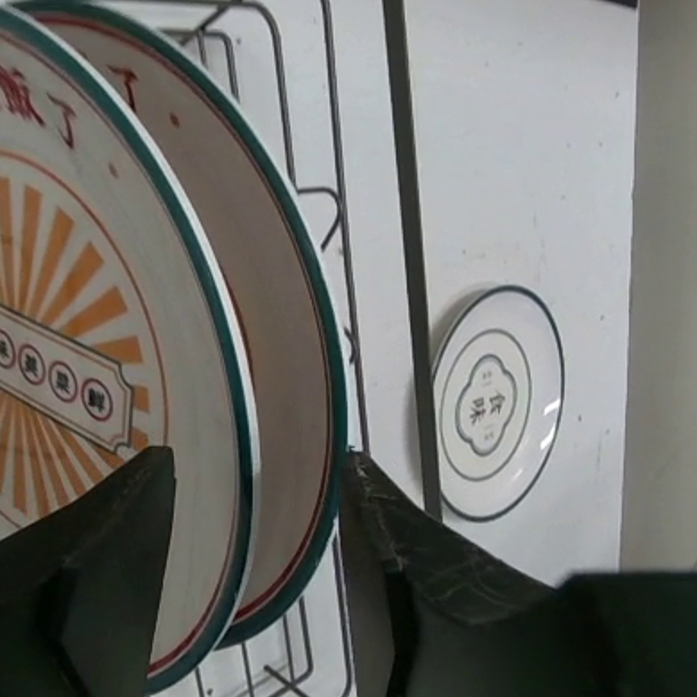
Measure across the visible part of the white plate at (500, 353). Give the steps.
True size ~ 18.6 cm
Opposite edges: (499, 287), (499, 515)
Apparent size = 515 - 287 = 228 px
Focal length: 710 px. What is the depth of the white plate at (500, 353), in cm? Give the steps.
Depth = focal length * true size / apparent size = 710 * 18.6 / 228 = 57.9 cm
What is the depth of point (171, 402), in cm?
17.0
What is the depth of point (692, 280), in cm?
69.3
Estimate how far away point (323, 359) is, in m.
0.164
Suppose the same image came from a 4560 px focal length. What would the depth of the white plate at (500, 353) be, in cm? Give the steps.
Depth = focal length * true size / apparent size = 4560 * 18.6 / 228 = 372.0 cm
